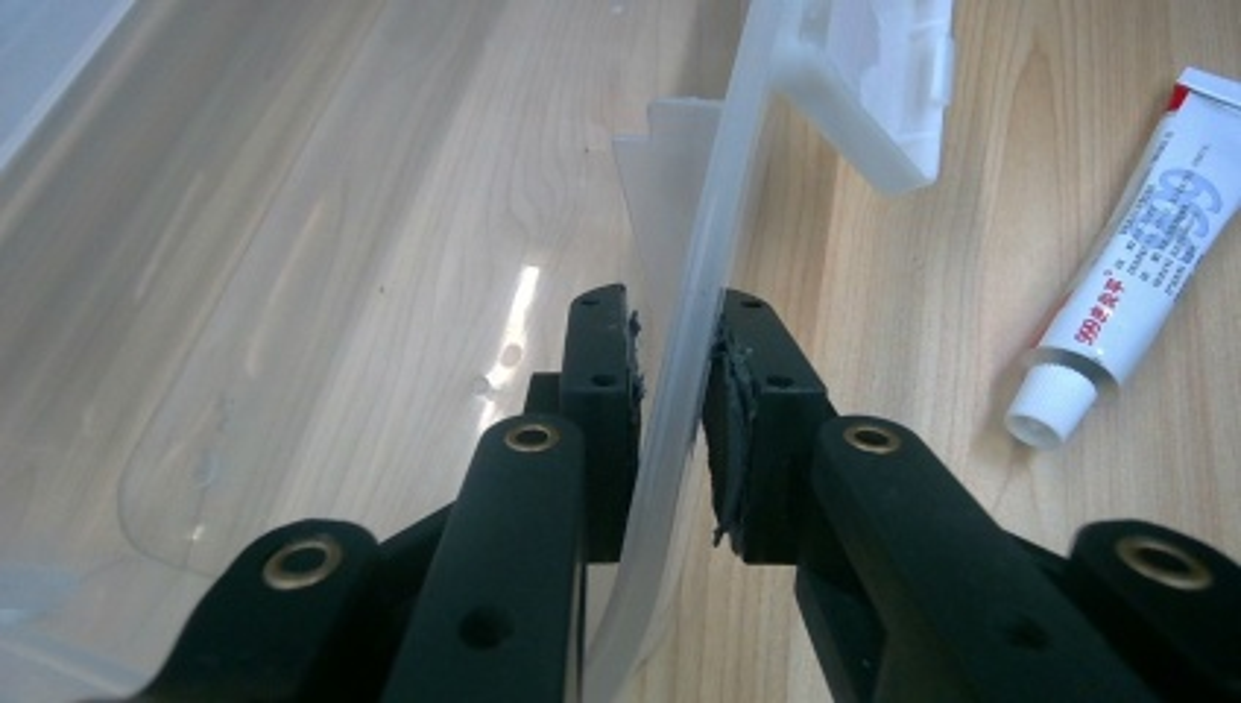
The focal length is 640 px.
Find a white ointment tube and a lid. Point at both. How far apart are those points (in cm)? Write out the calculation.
White ointment tube: pixel (1183, 191), depth ≈ 16.6 cm
Lid: pixel (1058, 393), depth ≈ 15.0 cm
Gap across the image ≈ 6.9 cm
Depth gap = 16.6 - 15.0 = 1.6 cm
Total distance = √(gap across the image² + depth gap²) = √(6.9² + 1.6²) = 7.1 cm
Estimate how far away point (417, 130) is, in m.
0.24
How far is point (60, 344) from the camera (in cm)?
22.4
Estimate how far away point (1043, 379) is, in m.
0.15
